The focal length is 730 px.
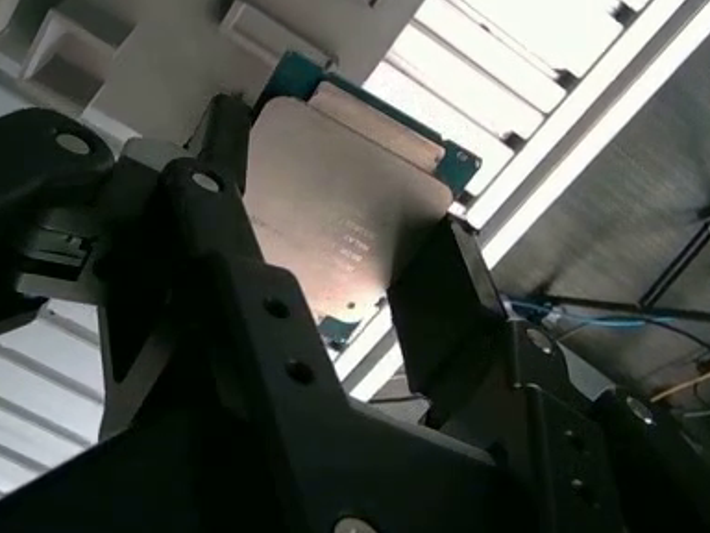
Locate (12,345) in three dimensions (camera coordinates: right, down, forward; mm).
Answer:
(-209, 48, 431)

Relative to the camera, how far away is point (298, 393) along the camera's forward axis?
75mm

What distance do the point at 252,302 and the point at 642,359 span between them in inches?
62.10

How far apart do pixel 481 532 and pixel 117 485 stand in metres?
0.039

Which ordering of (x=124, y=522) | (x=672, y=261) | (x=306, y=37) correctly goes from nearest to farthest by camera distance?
(x=124, y=522), (x=306, y=37), (x=672, y=261)

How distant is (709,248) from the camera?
1.410m

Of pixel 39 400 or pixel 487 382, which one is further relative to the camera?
pixel 39 400

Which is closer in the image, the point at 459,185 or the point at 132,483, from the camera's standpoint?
the point at 132,483

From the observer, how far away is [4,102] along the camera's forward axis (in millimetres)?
354

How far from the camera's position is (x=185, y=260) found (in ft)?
0.299

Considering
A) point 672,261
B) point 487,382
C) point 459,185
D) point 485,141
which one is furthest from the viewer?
point 672,261

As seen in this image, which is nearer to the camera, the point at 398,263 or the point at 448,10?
the point at 398,263

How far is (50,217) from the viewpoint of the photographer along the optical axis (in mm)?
97

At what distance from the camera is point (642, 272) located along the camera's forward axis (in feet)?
4.707

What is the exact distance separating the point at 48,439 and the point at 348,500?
0.461 metres

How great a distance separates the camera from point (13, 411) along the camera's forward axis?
0.457 metres

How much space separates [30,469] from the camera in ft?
1.582

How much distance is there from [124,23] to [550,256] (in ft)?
3.823

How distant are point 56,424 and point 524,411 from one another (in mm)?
434

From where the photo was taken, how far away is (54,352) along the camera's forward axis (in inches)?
17.17

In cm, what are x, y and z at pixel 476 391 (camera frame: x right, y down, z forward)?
(1.9, 1.9, 11.7)

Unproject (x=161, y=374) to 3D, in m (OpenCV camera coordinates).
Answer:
(-0.024, 0.014, 0.091)

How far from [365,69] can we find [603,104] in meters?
0.125
